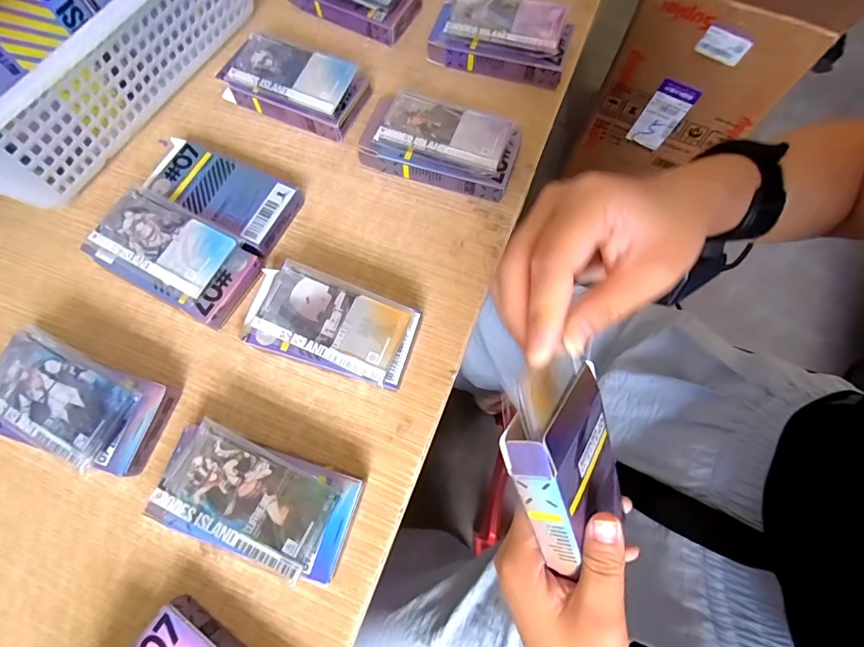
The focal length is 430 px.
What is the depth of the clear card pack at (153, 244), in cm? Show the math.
Opposite edges: (109, 211), (217, 272)
Actual size ≈ 9.2 cm
Size in pixels = √((217 - 109)² + (272 - 211)²) = 124 px
Depth = focal length · actual size / size in pixels = 430 · 9.2 / 124 = 31.9 cm
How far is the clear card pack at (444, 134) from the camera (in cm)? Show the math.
Opposite edges: (385, 113), (505, 151)
Actual size ≈ 10.3 cm
Size in pixels = √((505 - 385)² + (151 - 113)²) = 126 px
Depth = focal length · actual size / size in pixels = 430 · 10.3 / 126 = 35.2 cm
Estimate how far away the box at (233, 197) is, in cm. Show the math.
Opposite edges: (166, 154), (289, 226)
Actual size ≈ 11.7 cm
Size in pixels = √((289 - 166)² + (226 - 154)²) = 143 px
Depth = focal length · actual size / size in pixels = 430 · 11.7 / 143 = 35.2 cm
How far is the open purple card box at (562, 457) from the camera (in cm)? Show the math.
Opposite edges: (526, 404), (569, 578)
Actual size ≈ 8.6 cm
Size in pixels = √((569 - 526)² + (578 - 404)²) = 179 px
Depth = focal length · actual size / size in pixels = 430 · 8.6 / 179 = 20.7 cm
